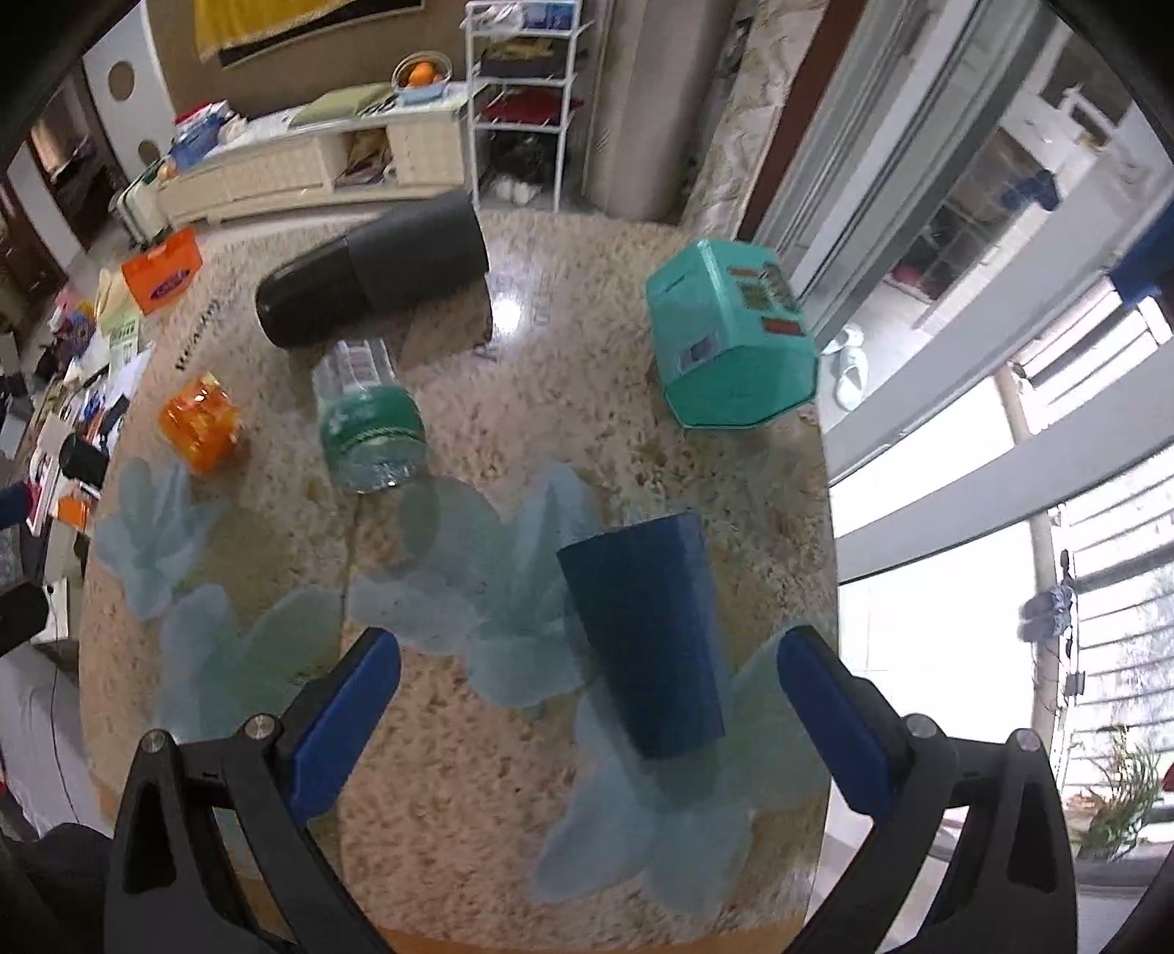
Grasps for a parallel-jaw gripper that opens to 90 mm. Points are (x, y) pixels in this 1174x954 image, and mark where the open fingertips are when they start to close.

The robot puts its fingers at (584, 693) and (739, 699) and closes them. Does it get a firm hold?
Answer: Yes

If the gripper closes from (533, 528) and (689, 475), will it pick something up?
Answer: No

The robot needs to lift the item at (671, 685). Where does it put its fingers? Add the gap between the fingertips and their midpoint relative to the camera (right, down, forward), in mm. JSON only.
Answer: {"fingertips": [[584, 664], [726, 613]], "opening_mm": 80, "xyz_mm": [34, 71, 222]}

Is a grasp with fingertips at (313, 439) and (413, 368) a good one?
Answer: Yes

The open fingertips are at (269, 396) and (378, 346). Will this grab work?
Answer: No

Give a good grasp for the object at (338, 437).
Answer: [[315, 437], [431, 390]]

